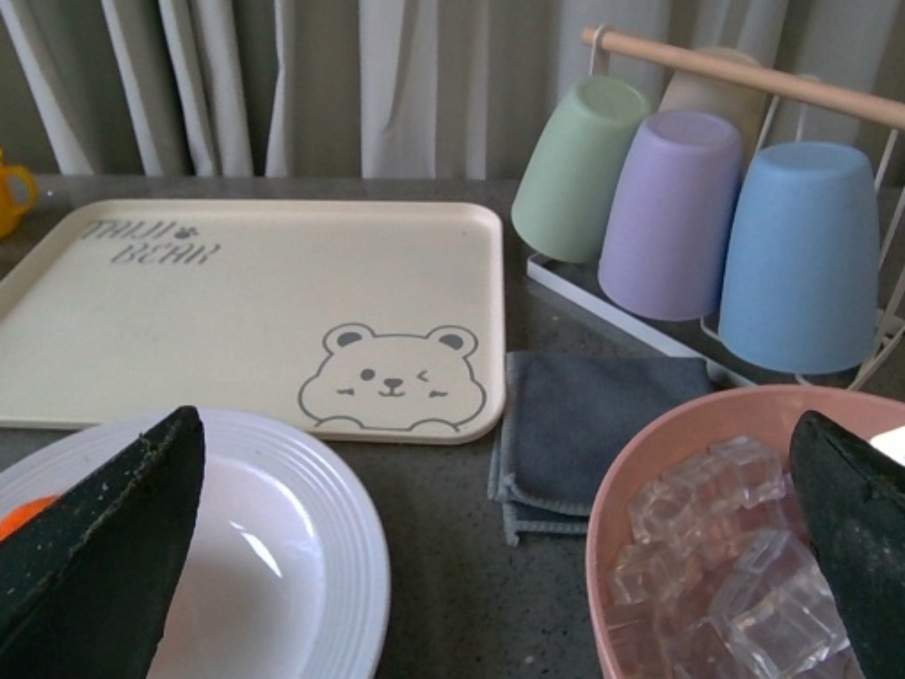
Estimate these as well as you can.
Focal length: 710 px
If the gripper were to line up with the grey cloth near (x=591, y=425), would it shift left or right?
Answer:
right
If the gripper were to line up with the cup rack near (x=726, y=210), would it shift left or right?
Answer:
right
How far ahead along the tool axis is the grey cloth near (x=591, y=425) from the TCP? A rough figure will do.
Answer:
9 in
